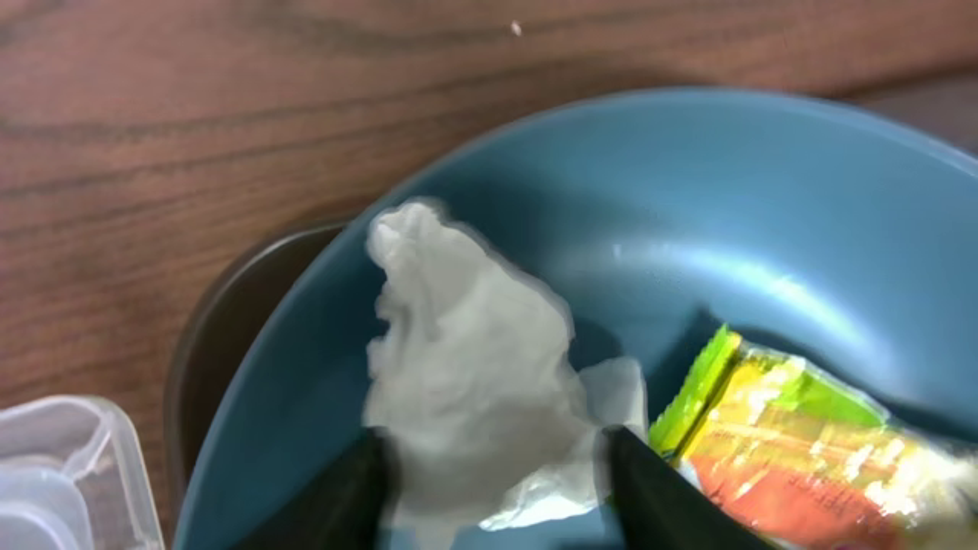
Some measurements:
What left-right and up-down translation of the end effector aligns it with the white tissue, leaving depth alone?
0.1 inches left, 0.4 inches up
